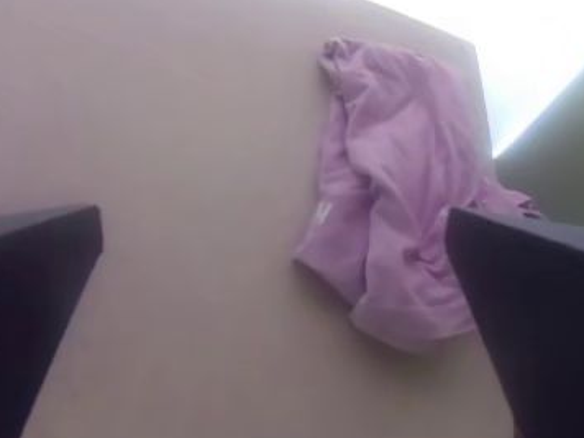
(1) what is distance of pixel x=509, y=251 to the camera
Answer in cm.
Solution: 8.8 centimeters, roughly.
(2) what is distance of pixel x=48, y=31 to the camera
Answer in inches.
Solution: 16.2 inches, roughly.
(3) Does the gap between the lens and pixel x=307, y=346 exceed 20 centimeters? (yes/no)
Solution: Yes
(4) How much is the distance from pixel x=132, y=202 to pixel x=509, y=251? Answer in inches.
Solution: Straight line: 12.6 inches.
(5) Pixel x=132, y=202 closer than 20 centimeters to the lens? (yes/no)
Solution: No
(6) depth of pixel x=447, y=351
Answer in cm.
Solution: About 40.0 centimeters.
